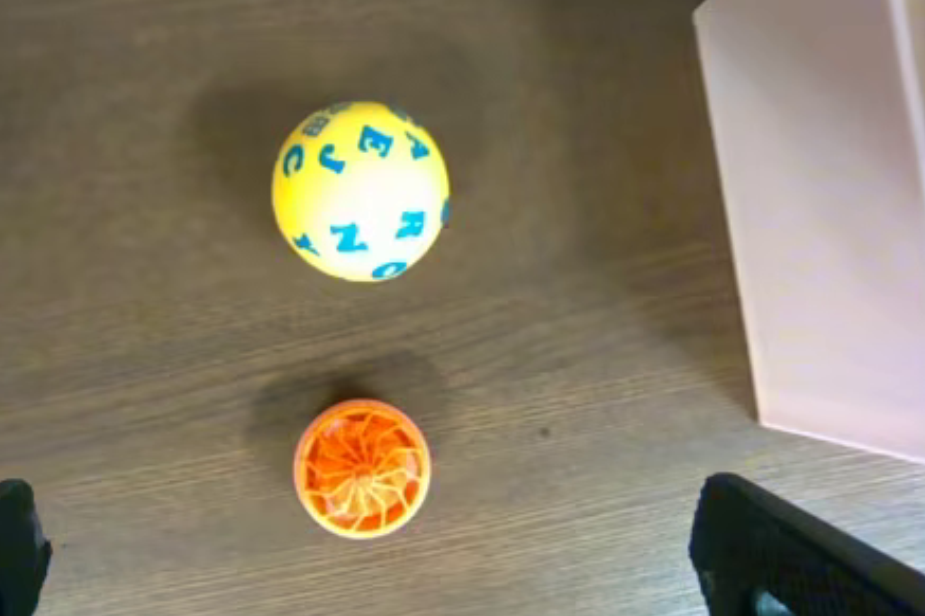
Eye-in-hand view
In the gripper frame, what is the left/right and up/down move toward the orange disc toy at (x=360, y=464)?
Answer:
left: 5 millimeters, then down: 104 millimeters
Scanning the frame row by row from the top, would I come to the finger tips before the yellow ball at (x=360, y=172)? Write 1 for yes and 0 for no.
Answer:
0
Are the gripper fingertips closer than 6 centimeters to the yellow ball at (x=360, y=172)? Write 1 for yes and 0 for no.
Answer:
0
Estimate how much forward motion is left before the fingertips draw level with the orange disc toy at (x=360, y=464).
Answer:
127 millimeters
